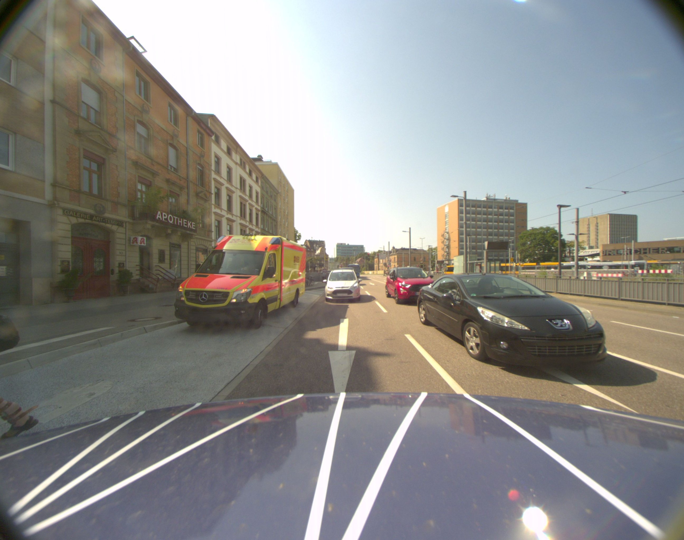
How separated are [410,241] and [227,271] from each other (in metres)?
38.4

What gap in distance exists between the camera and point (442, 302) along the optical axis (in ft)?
17.0

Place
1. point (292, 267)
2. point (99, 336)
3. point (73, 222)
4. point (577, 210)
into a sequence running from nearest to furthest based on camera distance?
point (99, 336), point (292, 267), point (73, 222), point (577, 210)

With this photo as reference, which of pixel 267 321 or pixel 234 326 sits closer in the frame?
pixel 234 326

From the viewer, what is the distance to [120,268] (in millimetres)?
13966

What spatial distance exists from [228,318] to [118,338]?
2276 mm

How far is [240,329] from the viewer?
587 centimetres

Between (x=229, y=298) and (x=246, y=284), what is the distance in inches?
26.9

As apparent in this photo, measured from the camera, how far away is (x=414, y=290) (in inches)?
379

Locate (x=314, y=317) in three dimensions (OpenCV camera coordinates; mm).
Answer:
(-1060, 1613, 8723)

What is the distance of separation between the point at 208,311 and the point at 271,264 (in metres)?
2.56

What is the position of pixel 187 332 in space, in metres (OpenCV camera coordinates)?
(-4.06, 1.55, 6.26)

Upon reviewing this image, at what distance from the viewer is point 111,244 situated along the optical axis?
13.7 meters

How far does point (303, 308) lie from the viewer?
35.3 ft

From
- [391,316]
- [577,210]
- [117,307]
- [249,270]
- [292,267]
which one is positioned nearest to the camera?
[249,270]

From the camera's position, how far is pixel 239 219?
2966 cm

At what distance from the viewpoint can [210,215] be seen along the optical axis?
23412 mm

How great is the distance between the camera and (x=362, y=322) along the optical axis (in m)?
7.64

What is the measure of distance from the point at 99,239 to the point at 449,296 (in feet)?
60.3

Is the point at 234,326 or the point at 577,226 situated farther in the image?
the point at 577,226

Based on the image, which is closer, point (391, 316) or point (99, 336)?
point (99, 336)

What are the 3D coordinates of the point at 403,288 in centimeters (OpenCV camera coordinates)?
(250, 65, 996)

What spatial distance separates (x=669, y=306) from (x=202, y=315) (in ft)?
47.6
